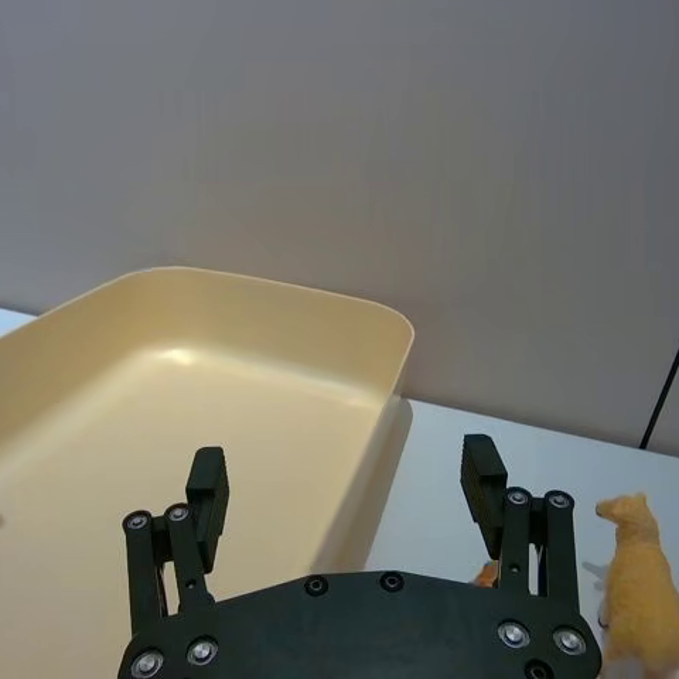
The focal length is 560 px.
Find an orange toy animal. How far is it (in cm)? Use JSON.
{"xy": [641, 580], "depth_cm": 25.4}
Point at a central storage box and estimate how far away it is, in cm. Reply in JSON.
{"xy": [277, 289], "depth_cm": 44.5}
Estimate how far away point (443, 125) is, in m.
0.366
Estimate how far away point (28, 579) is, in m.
0.295
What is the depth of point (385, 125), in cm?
37.5
